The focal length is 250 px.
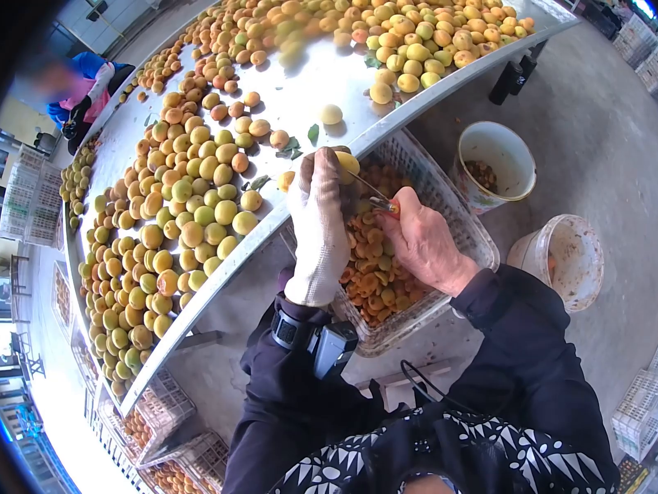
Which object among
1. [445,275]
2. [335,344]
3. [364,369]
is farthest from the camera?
[364,369]

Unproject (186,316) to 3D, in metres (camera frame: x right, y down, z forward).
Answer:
(-0.238, 0.109, 0.358)

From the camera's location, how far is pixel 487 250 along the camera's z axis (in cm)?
45.4

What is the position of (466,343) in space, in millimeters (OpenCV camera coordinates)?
(423, 299, 663)

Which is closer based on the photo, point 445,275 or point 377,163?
point 445,275

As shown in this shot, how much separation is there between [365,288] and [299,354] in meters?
0.407

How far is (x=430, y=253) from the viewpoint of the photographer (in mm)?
262

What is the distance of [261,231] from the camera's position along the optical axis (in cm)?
34.4

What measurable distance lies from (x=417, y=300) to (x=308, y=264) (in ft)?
1.630

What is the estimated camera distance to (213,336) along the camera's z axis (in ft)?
2.718

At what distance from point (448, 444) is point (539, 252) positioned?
1.735 feet

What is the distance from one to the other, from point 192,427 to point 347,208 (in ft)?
4.073

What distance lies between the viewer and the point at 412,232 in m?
0.258

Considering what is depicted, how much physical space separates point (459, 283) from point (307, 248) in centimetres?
17.5

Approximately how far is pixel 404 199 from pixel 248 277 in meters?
0.638

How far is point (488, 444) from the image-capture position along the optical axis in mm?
159

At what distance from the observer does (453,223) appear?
537 millimetres

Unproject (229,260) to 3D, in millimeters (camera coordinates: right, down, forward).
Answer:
(-144, 18, 347)

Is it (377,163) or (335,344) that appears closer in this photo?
(335,344)

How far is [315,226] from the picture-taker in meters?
0.231

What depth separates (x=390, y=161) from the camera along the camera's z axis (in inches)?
26.61

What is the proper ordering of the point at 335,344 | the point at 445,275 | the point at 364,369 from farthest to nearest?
1. the point at 364,369
2. the point at 445,275
3. the point at 335,344
